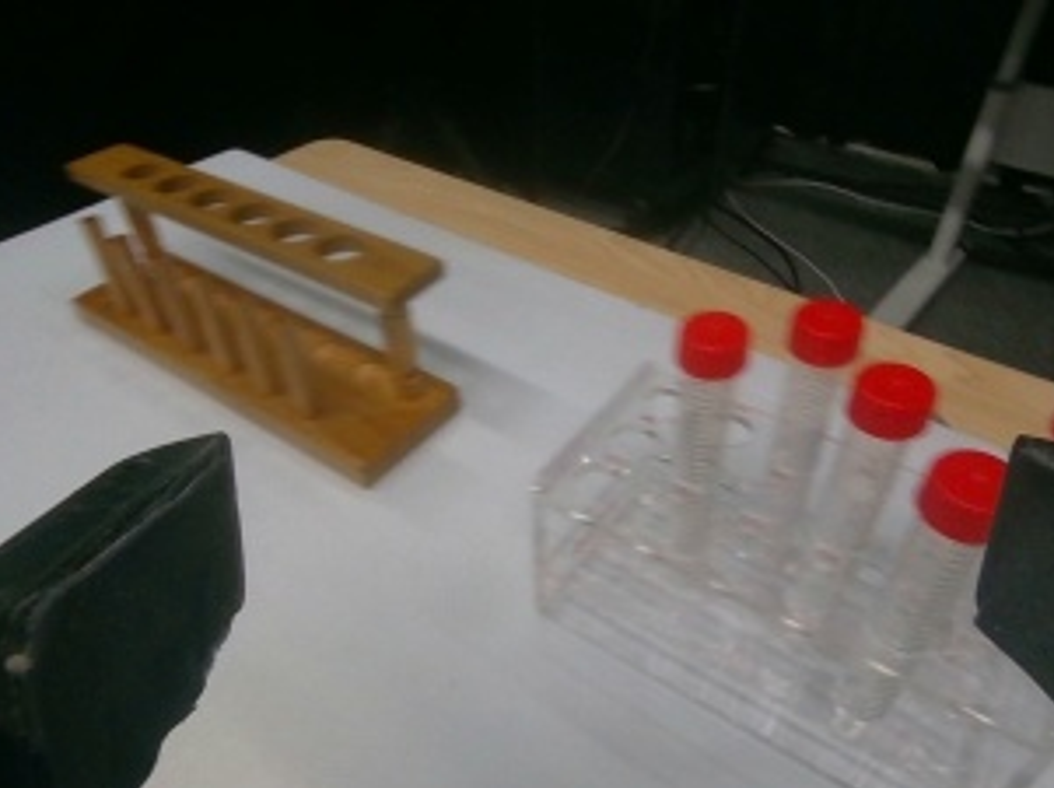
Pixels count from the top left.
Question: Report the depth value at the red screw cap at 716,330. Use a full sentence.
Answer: From the viewpoint of this photo, the red screw cap at 716,330 is 213 mm away.

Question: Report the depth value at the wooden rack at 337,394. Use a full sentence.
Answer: From the viewpoint of this photo, the wooden rack at 337,394 is 372 mm away.

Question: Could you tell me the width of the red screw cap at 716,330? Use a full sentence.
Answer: Measured across, the red screw cap at 716,330 comes to 18 mm.

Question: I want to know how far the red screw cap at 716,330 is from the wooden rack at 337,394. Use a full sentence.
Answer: Measured point to point, the red screw cap at 716,330 and the wooden rack at 337,394 are 216 mm apart.

